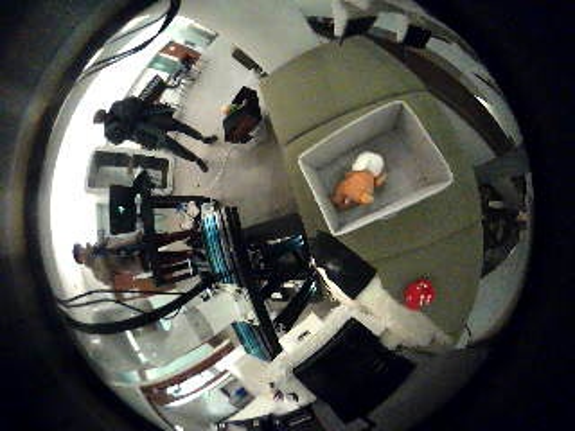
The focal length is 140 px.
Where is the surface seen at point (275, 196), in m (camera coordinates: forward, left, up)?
(1.209, 0.082, 0.137)

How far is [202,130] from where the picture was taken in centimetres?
199.1

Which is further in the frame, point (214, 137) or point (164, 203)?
point (214, 137)

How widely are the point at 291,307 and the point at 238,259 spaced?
0.28 meters

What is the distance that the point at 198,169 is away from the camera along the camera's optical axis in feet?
6.44

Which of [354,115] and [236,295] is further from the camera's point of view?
[354,115]

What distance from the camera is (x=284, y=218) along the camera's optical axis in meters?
0.74

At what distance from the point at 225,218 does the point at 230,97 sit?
2283mm

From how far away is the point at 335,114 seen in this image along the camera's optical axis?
0.46 metres

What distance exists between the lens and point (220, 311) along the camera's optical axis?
12.08 inches

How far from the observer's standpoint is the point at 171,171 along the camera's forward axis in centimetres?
274.8

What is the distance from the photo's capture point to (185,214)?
1335 mm

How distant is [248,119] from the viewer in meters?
0.91

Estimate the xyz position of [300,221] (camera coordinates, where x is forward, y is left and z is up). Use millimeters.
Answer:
(689, -83, -52)

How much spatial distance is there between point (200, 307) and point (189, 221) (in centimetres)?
130.5

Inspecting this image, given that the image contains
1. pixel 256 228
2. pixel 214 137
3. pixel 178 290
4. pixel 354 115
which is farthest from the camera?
pixel 178 290

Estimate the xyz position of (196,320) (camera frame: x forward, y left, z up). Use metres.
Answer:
(0.243, 0.228, -0.282)

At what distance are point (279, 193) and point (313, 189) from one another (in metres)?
0.85

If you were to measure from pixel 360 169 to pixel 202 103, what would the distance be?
358.6 cm

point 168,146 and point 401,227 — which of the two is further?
point 168,146

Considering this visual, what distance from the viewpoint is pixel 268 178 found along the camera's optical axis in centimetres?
124.1

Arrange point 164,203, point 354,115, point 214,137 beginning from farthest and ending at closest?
point 214,137 > point 164,203 > point 354,115

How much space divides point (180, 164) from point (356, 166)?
11.478 feet
